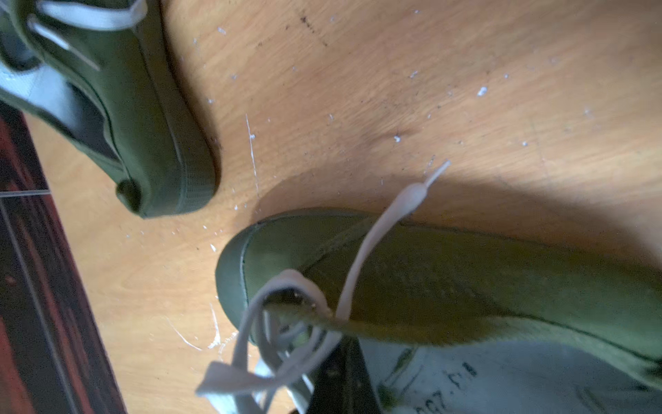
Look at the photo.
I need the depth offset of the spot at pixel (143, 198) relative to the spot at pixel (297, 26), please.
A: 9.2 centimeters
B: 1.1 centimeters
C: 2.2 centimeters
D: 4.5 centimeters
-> C: 2.2 centimeters
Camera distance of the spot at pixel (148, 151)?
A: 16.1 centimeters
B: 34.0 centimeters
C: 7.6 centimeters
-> A: 16.1 centimeters
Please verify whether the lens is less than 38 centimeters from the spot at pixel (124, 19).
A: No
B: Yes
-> B: Yes
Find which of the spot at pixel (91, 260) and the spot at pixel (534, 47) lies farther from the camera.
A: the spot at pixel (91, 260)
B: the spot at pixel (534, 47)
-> A: the spot at pixel (91, 260)
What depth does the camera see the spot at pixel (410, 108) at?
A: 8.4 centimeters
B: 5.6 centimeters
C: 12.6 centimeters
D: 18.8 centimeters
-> C: 12.6 centimeters
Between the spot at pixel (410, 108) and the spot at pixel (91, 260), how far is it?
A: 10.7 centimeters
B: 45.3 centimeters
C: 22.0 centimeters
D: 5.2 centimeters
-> B: 45.3 centimeters
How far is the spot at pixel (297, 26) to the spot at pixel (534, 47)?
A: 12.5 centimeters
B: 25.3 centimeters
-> A: 12.5 centimeters
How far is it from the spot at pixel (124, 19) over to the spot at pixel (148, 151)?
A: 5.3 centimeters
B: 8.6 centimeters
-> B: 8.6 centimeters
